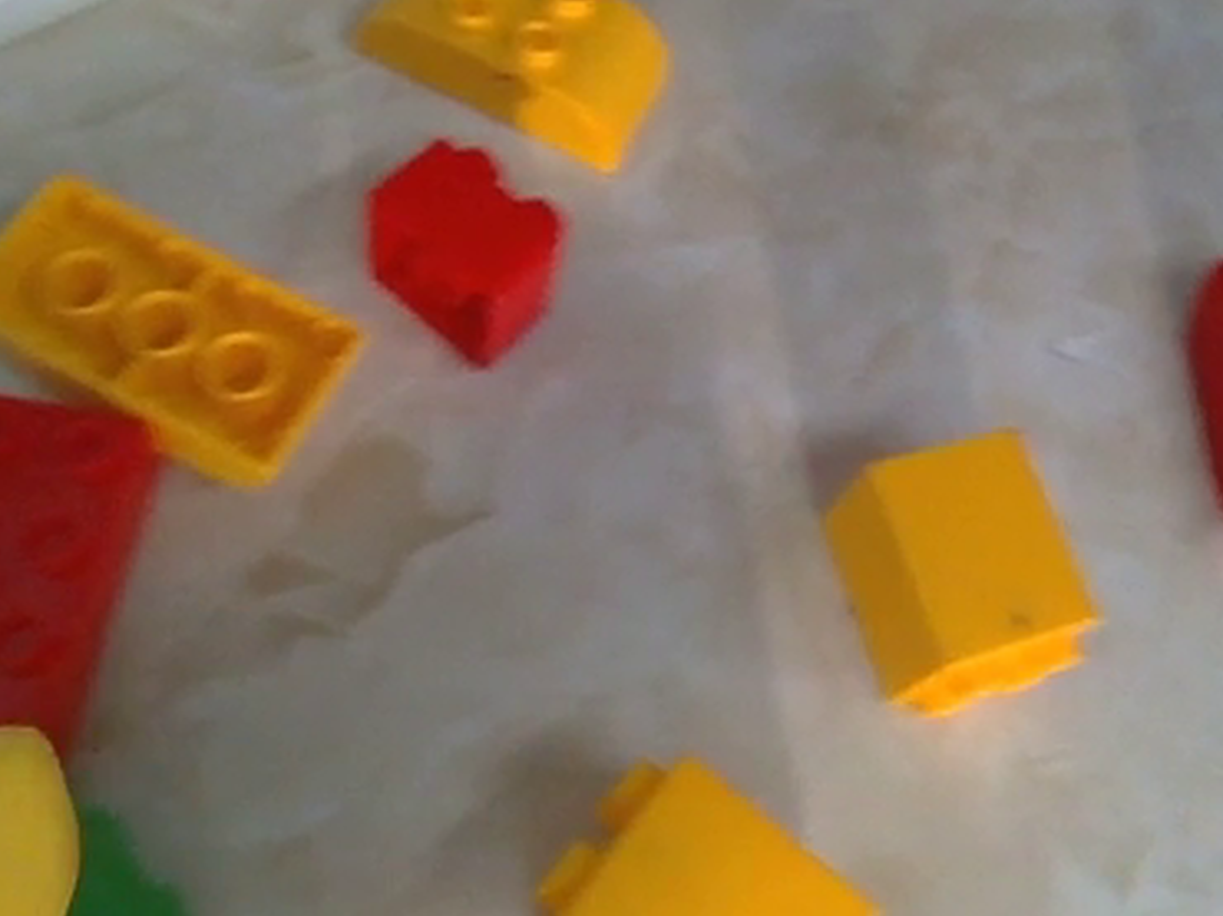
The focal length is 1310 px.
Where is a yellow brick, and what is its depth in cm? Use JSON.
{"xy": [90, 289], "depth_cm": 23.3}
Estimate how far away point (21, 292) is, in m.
0.23
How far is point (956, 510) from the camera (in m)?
0.23
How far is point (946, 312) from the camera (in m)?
0.29
